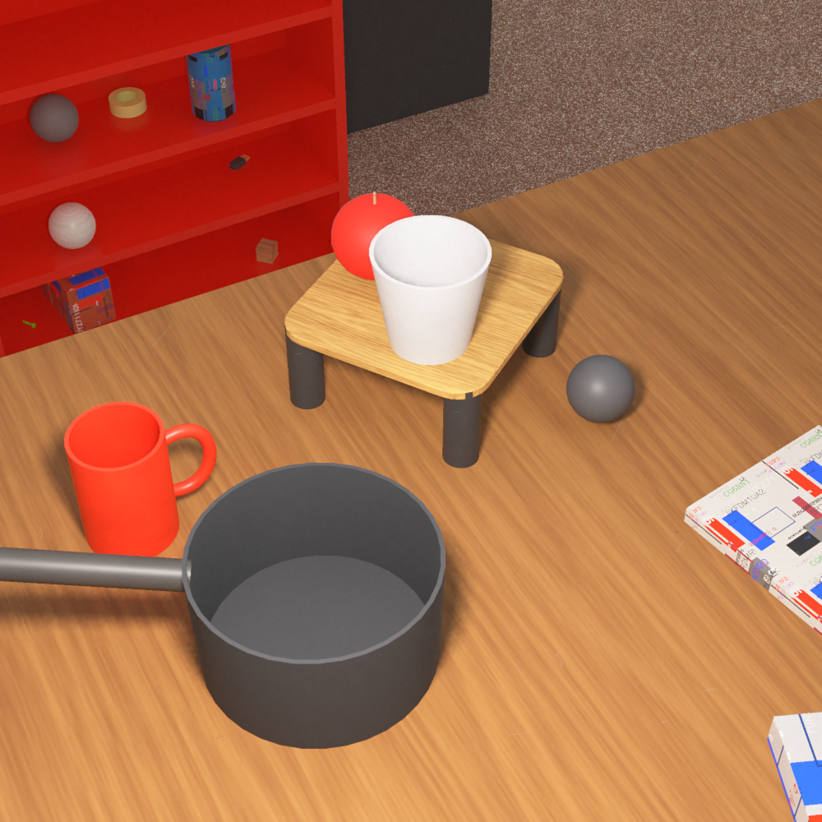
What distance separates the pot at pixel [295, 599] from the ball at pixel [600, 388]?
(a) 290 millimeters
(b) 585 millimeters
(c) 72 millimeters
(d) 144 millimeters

a

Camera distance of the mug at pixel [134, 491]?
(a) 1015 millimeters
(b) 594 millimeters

a

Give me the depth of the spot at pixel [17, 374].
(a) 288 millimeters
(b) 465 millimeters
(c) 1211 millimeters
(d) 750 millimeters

c

